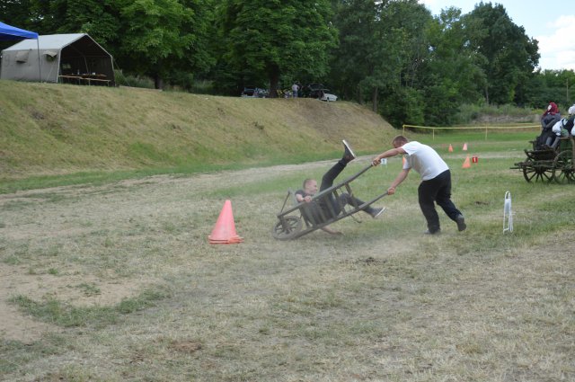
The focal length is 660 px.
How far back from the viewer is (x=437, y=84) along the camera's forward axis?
71312 mm

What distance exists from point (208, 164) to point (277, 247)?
22015 millimetres

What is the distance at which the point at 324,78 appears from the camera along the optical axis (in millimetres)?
66250

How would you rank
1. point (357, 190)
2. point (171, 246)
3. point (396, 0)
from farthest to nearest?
point (396, 0)
point (357, 190)
point (171, 246)

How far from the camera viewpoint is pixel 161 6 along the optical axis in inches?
1594

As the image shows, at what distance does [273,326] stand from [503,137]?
49.2 metres

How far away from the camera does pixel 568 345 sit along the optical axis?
581 centimetres

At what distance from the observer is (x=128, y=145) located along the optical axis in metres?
30.7

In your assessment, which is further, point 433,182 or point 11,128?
point 11,128

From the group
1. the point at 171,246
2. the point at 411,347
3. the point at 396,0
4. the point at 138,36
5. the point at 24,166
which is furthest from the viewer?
the point at 396,0

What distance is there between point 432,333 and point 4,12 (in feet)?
149

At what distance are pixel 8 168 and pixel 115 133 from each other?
7.99 metres

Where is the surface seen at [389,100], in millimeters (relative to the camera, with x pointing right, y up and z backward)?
(10267, 9136, -66938)

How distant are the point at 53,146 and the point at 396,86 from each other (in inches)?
1811

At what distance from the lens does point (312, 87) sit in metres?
63.5

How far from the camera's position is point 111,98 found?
115ft

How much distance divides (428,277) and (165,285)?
341 cm

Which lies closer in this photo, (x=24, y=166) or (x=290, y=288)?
(x=290, y=288)

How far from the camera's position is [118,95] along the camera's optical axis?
35906 millimetres

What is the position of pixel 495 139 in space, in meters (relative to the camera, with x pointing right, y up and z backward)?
(15.99, 3.94, -51.12)

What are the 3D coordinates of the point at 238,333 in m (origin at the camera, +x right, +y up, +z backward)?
(-0.48, -1.40, -6.58)

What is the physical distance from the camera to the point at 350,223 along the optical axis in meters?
13.5

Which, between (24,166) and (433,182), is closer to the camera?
(433,182)
